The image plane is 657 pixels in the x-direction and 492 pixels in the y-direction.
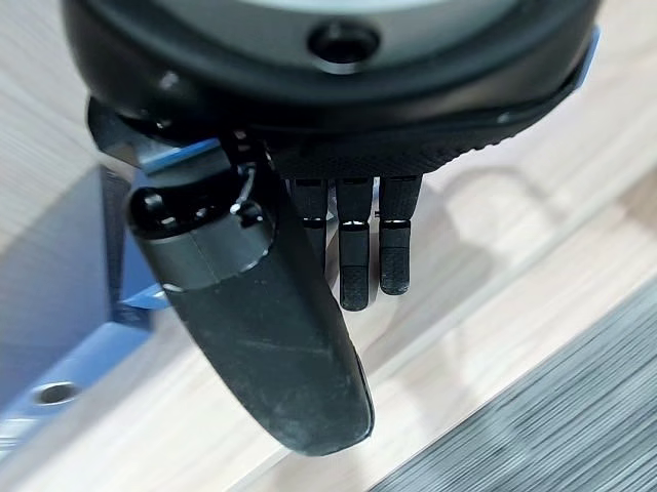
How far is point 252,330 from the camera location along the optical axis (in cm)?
6.1

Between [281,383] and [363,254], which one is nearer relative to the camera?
[281,383]

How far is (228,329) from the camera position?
0.06 meters

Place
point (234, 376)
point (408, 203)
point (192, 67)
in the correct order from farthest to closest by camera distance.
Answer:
point (408, 203)
point (234, 376)
point (192, 67)

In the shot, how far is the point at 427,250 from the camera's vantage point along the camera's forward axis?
163 mm

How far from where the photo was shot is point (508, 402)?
0.514 feet

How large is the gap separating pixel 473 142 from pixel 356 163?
23mm

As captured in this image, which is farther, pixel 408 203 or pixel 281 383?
pixel 408 203

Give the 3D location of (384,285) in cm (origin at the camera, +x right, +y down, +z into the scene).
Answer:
(2.6, 1.3, 14.3)

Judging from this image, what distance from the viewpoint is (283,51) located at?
4.4cm

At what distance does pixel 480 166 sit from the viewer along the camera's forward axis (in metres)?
0.17

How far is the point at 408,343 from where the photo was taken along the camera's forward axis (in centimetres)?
14.9

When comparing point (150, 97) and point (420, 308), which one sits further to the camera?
point (420, 308)

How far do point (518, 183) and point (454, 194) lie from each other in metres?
0.03

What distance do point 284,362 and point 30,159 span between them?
31.9cm

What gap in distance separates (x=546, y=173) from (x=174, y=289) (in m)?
0.17

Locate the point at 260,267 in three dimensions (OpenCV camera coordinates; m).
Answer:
(-0.012, 0.002, 0.056)

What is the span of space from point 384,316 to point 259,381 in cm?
10.2

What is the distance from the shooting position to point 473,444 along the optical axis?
0.17 meters

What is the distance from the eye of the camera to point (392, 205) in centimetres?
13.1

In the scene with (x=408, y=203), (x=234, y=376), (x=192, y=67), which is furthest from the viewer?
(x=408, y=203)

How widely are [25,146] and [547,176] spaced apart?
14.45 inches

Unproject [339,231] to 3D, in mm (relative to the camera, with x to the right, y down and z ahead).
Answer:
(6, -12, 143)
